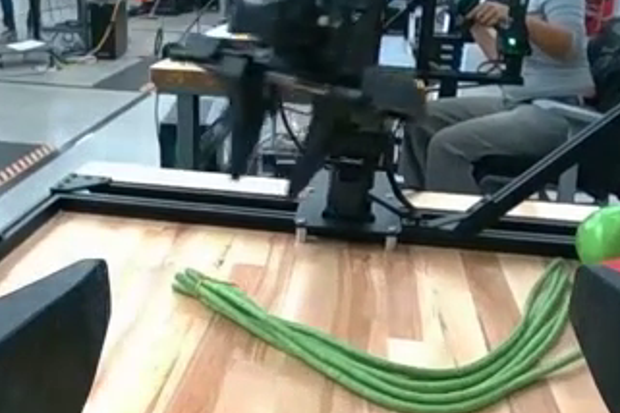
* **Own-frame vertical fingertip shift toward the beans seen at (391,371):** down
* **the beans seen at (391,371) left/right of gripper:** right
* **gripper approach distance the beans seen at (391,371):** 326 millimetres
